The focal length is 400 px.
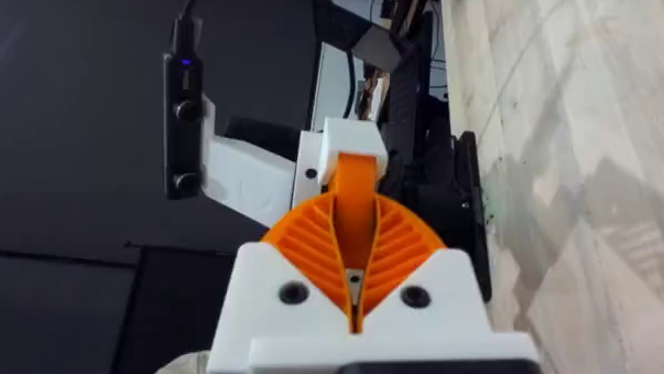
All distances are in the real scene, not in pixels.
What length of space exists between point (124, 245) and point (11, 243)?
56.9 centimetres

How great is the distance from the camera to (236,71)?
2.559 meters

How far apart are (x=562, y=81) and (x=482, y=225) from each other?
167 mm

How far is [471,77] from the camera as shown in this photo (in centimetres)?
50.9

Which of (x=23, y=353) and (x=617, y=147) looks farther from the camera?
(x=23, y=353)

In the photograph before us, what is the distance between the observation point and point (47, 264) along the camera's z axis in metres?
2.095

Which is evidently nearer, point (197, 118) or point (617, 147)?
point (617, 147)

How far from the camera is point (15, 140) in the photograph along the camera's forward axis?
233.2 cm

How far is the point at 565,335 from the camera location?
278 millimetres

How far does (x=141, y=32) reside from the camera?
8.746ft

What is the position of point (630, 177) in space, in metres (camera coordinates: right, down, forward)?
(0.180, -0.006, 0.238)

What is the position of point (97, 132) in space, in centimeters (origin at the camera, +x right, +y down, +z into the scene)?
(-137.4, -31.7, 238.3)

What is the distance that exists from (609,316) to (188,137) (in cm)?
32.3

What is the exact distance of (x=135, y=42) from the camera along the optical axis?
8.635ft

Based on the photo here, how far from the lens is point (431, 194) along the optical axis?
442mm

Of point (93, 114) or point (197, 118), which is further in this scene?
point (93, 114)

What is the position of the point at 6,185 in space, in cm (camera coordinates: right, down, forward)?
(-178.0, -0.7, 223.6)

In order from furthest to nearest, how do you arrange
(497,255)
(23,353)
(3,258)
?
(3,258), (23,353), (497,255)

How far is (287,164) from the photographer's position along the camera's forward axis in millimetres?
319

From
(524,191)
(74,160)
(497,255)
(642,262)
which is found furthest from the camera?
(74,160)

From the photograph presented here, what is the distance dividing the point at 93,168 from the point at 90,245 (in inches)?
17.67

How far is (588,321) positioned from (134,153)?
2487 mm

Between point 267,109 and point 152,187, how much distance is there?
79.5 cm
